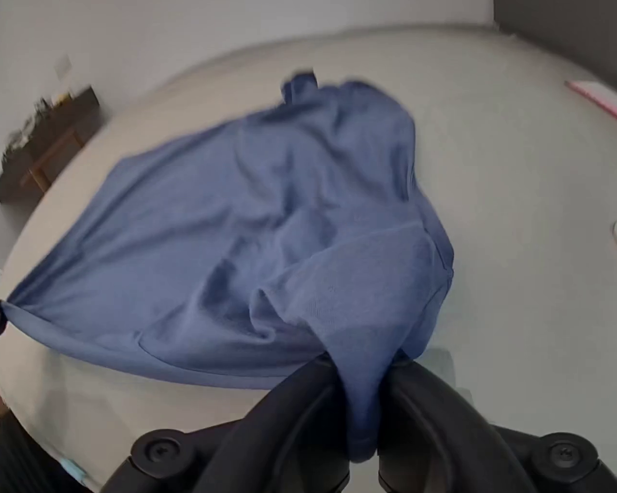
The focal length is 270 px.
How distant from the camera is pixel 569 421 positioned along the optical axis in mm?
100

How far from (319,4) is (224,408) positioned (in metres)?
1.387

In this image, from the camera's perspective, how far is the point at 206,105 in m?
0.651

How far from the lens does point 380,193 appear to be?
0.260m

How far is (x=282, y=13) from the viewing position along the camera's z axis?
3.108ft

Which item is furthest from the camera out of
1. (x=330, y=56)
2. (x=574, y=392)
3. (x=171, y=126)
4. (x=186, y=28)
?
(x=186, y=28)

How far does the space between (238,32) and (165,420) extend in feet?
4.686

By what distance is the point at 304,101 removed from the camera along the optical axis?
1.400 ft

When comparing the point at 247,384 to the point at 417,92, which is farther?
the point at 417,92

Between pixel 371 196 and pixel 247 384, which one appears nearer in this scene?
pixel 247 384

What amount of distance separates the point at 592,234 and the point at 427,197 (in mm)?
185

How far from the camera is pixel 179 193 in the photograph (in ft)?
1.229

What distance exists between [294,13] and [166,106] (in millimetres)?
704

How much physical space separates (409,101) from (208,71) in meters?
1.014

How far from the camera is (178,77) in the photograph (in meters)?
1.189

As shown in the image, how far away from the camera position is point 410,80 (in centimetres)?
45.3

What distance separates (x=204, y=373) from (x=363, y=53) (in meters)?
0.822

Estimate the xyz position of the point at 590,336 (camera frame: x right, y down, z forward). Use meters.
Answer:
(0.211, 0.078, 0.125)

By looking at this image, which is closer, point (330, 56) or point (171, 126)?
point (171, 126)

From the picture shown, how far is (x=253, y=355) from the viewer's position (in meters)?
0.190

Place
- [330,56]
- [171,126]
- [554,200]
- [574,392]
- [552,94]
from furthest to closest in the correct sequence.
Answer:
[330,56], [171,126], [552,94], [554,200], [574,392]

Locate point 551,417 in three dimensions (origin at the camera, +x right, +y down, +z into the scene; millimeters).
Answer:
(153, 124, 110)

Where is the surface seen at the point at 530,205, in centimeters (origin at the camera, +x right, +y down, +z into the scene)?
(22.4, -4.0, 21.3)
